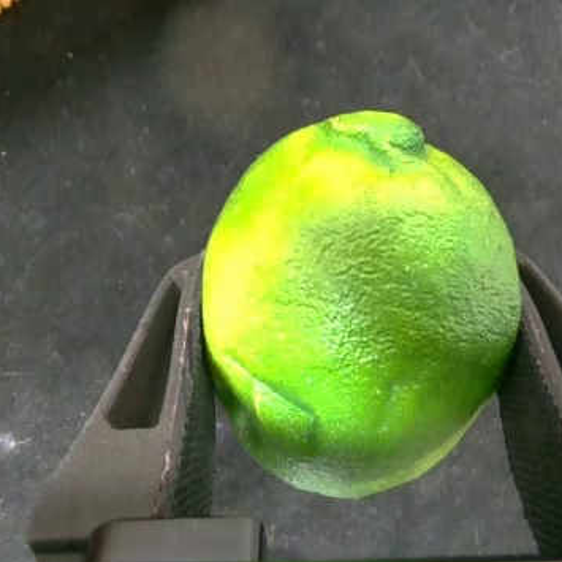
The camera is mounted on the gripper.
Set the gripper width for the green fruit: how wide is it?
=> 55 millimeters
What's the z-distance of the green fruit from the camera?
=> 73 millimeters
